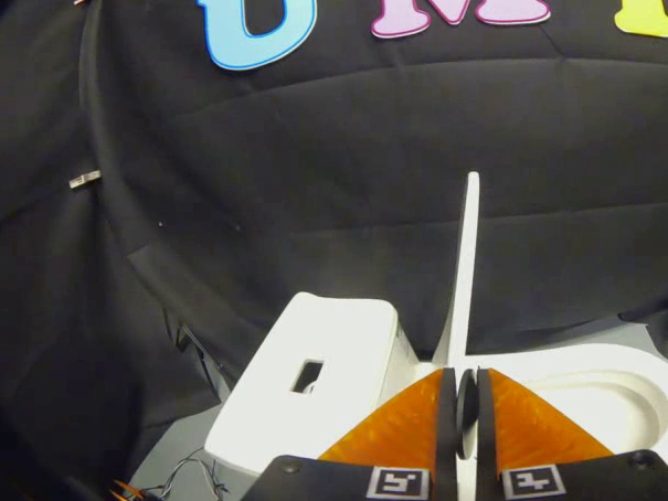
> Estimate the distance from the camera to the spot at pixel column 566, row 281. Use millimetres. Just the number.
862
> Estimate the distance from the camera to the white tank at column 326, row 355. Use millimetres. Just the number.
539
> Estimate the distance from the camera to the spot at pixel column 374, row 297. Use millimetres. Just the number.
1079
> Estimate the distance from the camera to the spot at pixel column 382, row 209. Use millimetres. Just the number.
877
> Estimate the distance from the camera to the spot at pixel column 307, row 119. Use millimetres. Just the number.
782
